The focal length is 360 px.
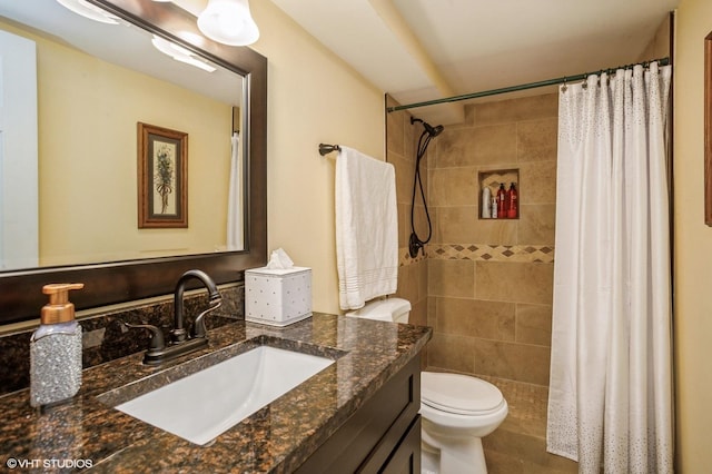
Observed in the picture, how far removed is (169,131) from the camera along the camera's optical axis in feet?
3.37

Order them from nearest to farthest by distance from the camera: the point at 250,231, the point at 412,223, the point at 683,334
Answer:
1. the point at 250,231
2. the point at 683,334
3. the point at 412,223

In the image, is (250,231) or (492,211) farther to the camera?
(492,211)

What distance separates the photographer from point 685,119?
1448 millimetres

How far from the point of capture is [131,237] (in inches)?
36.6

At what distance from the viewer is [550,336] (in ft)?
8.70

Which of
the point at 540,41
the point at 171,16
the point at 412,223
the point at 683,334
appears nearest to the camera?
the point at 171,16

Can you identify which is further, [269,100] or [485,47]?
[485,47]

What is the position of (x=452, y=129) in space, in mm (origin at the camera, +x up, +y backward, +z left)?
(895, -2979, -802)

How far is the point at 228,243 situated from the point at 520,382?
8.37 feet

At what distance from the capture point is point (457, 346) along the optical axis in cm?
297

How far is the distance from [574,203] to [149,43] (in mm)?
1901

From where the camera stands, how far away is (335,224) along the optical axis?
1763mm

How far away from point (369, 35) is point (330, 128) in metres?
0.43

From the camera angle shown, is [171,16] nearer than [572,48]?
Yes

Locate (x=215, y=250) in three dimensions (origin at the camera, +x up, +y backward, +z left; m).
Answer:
(-0.04, -1.15, 0.45)

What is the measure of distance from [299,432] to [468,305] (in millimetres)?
2578

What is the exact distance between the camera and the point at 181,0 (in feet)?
3.39

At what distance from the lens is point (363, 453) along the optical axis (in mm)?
787

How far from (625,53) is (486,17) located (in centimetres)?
99

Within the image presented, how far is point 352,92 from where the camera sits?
1.91m

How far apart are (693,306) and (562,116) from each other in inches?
40.8

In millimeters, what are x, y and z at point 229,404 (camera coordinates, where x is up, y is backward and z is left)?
(-428, -914, 323)
